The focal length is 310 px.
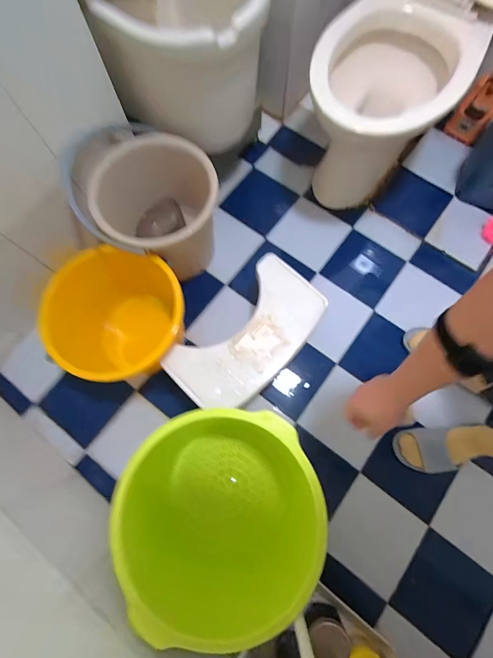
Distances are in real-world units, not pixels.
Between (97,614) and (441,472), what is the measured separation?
0.792 meters

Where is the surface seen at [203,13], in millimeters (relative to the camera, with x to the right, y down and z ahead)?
(-103, -761, 758)

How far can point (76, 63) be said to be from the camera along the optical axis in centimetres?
59.4

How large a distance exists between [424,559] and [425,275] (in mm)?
781

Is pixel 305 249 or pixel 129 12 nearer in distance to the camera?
pixel 129 12

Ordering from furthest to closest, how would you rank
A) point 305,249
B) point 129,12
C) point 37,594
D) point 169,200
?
point 305,249 > point 169,200 > point 129,12 > point 37,594

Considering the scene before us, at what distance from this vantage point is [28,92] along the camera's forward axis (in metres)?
0.581

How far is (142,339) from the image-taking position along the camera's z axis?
0.927 m

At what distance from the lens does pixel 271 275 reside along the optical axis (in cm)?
78.9

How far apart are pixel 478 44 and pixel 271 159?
0.610m

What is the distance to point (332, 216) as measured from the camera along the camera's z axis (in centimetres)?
104.6

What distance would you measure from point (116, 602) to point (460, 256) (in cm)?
126.9

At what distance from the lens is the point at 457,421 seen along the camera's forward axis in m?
0.797

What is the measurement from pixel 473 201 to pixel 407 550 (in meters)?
1.020

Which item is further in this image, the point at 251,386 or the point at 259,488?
the point at 259,488

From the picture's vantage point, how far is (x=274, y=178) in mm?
1111

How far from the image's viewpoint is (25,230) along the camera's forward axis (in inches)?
29.18

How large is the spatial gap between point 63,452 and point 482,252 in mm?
1385

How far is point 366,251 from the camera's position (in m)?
1.031

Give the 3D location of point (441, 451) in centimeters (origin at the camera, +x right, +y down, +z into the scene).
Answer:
(49.7, 31.3, 80.1)

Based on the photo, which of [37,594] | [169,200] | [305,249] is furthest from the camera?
[305,249]

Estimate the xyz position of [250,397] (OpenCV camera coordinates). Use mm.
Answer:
(9, 153, 707)

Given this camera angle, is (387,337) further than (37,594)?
Yes
